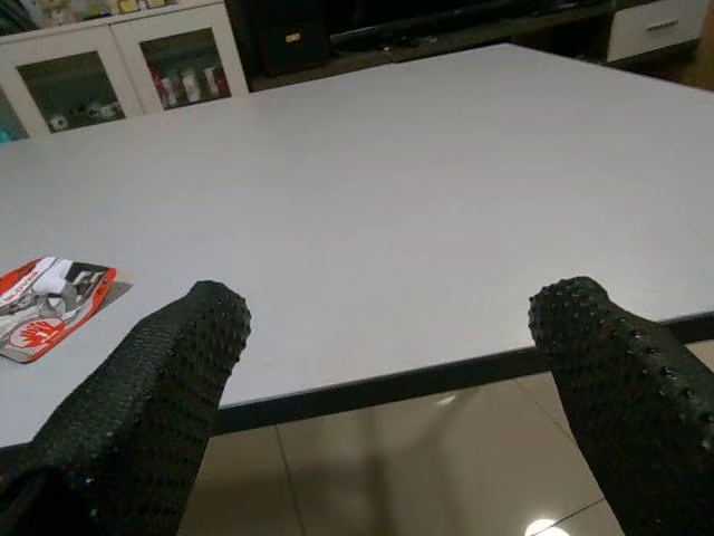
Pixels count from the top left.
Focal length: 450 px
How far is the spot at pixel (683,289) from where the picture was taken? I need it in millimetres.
222 mm

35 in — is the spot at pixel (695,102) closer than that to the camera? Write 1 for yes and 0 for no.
1

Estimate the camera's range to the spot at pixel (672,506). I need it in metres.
0.062 m

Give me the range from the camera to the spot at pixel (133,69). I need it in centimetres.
132.8 cm

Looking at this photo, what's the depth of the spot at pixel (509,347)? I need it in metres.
0.210 m

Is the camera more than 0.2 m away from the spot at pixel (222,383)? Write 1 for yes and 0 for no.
0

